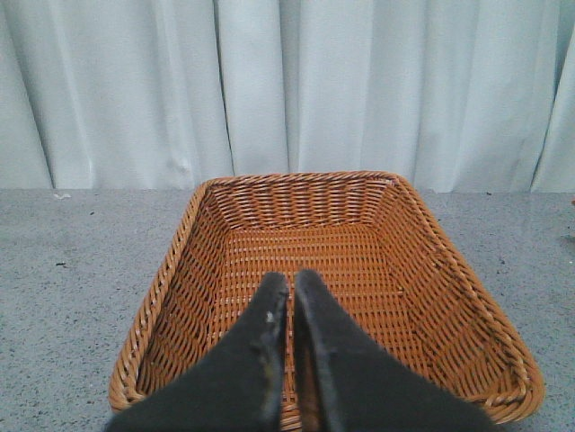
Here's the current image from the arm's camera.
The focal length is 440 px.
Q1. How far should the hand move laterally to line up with the brown basket at column 172, row 298? Use a full sentence.
A1. With respect to the gripper tips, the lateral displacement of the brown basket at column 172, row 298 is 0.085 m left.

Q2. Along the direction of approach, how far does the brown basket at column 172, row 298 lie ahead of the tips? Use a full sentence.
A2. Along the tool axis, the brown basket at column 172, row 298 sits beyond the tool tip by 0.192 m.

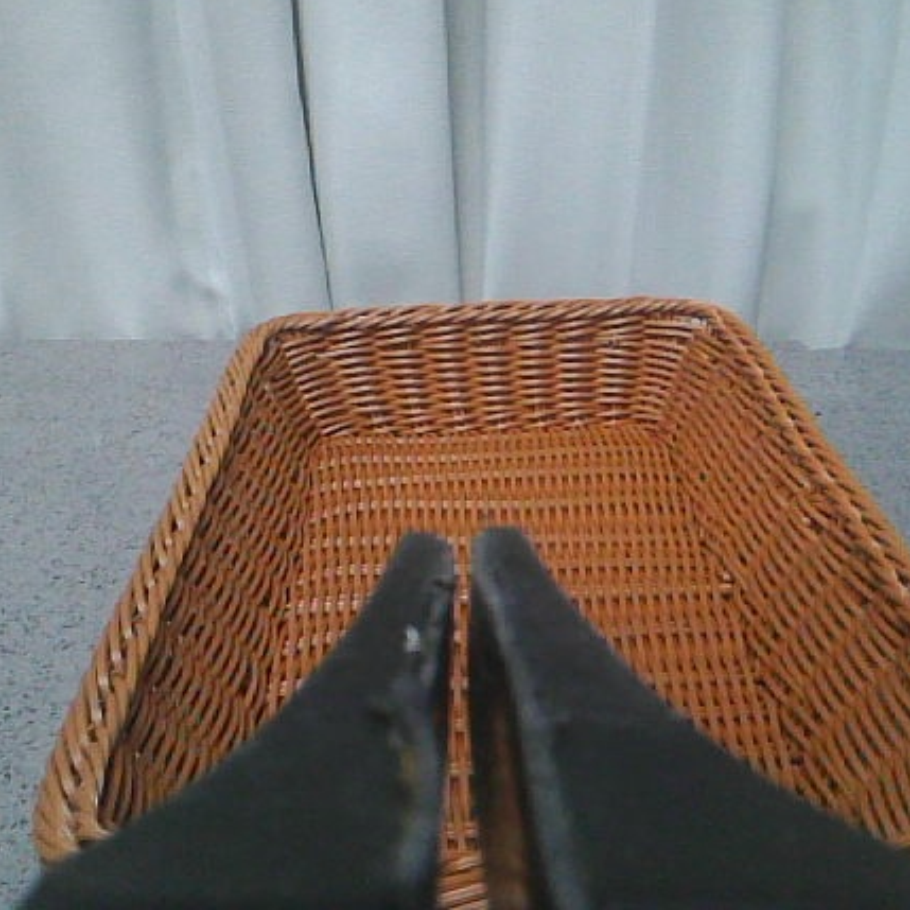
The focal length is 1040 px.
Q3. How far should the hand move laterally to line up with the brown woven wicker basket at column 838, row 592? Use a full sentence.
A3. With respect to the gripper tips, the lateral displacement of the brown woven wicker basket at column 838, row 592 is 0.127 m right.

Q4. Along the direction of approach, how far does the brown woven wicker basket at column 838, row 592 lie ahead of the tips? Use a full sentence.
A4. Along the tool axis, the brown woven wicker basket at column 838, row 592 sits beyond the tool tip by 0.192 m.

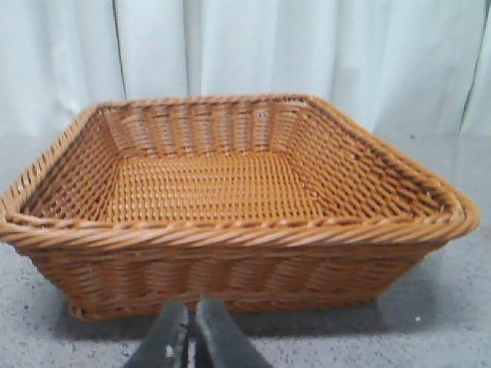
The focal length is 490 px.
Q5. How far should the hand move laterally to line up with the brown wicker basket at column 229, row 234? Use a full sentence.
A5. With respect to the gripper tips, the lateral displacement of the brown wicker basket at column 229, row 234 is 0.020 m right.

Q6. Along the direction of approach, how far does the brown wicker basket at column 229, row 234 lie ahead of the tips? Use a full sentence.
A6. Along the tool axis, the brown wicker basket at column 229, row 234 sits beyond the tool tip by 0.106 m.

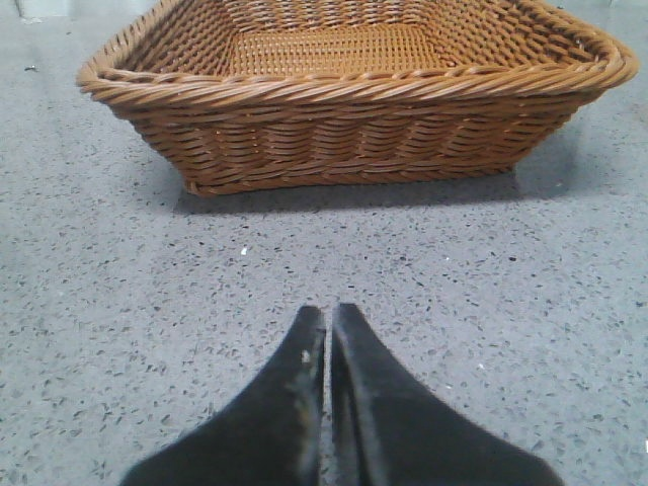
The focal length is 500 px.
Q7. How far should the hand move laterally to line up with the brown wicker basket at column 354, row 111? Use a full sentence.
A7. With respect to the gripper tips, the lateral displacement of the brown wicker basket at column 354, row 111 is 0.014 m right.

Q8. Along the direction of approach, how far does the brown wicker basket at column 354, row 111 lie ahead of the tips? Use a full sentence.
A8. Along the tool axis, the brown wicker basket at column 354, row 111 sits beyond the tool tip by 0.113 m.

